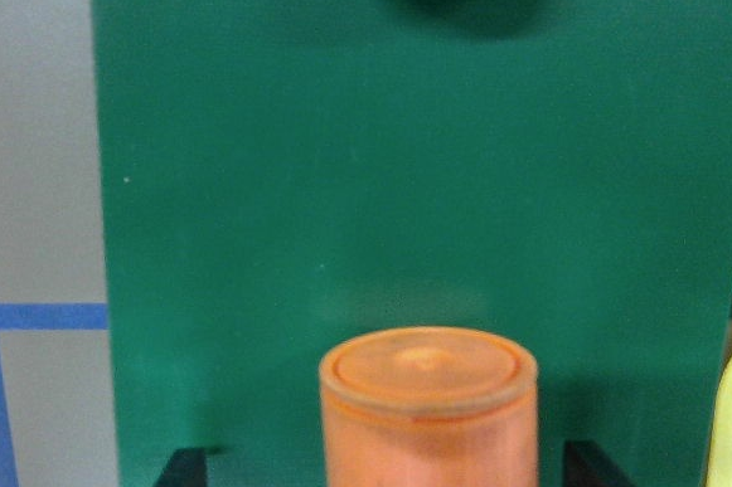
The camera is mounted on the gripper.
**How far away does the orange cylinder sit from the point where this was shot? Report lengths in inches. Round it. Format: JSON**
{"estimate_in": 5}

